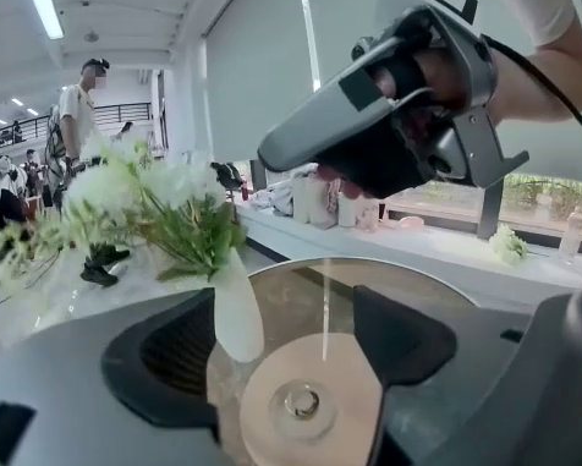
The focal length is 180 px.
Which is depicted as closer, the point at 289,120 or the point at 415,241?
the point at 289,120

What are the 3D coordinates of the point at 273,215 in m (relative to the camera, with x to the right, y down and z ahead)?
(-0.117, -0.112, 1.211)

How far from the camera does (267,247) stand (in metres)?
1.456

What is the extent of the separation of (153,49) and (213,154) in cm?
240.4

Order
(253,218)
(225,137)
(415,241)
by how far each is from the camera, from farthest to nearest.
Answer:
(225,137), (253,218), (415,241)

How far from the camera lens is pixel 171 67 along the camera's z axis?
209.4cm

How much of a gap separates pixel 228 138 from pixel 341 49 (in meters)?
1.464

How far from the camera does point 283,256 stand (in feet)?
4.369

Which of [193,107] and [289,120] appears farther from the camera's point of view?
[193,107]

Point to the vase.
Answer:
[237,311]

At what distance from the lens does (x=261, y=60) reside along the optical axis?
3.479 feet

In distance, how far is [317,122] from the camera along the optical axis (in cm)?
10.4

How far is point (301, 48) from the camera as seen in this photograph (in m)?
0.806

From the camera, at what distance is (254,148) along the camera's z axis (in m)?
1.475

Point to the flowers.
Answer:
[157, 201]

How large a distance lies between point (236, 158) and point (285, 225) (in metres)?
1.084

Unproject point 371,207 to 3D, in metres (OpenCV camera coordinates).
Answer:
(0.365, -0.109, 0.797)

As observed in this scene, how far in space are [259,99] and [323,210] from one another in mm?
1104

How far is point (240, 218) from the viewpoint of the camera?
1.637m

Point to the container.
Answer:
[302, 401]
